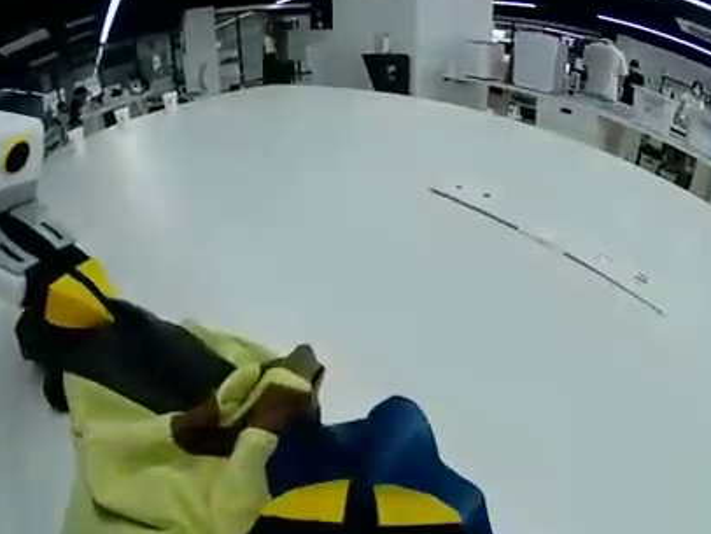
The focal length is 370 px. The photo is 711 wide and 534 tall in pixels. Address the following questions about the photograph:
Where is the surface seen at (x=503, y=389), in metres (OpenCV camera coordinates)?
(0.086, 0.069, 0.191)

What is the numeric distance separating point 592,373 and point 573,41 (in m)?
5.503

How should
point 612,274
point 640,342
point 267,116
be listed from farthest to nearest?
1. point 267,116
2. point 612,274
3. point 640,342

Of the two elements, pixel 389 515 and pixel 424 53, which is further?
pixel 424 53

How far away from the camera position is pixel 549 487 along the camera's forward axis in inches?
5.42

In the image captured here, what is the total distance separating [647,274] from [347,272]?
0.305 meters

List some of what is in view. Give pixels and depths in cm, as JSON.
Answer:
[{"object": "garment", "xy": [184, 424], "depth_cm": 11.5}, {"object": "desk", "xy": [510, 337], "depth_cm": 22.7}]

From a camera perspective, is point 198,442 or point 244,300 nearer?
point 198,442

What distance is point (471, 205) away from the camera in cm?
39.6

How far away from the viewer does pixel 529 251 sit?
0.319m

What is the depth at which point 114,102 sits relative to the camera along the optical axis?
380.7 cm

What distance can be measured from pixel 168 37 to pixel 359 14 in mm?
4187

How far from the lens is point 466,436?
167mm

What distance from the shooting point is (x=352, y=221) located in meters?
0.363

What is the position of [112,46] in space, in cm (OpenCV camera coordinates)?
(-388.0, -378.0, 425.5)

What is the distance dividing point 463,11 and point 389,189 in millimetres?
3007

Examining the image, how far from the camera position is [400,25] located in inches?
94.25

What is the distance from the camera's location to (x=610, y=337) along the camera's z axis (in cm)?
22.3
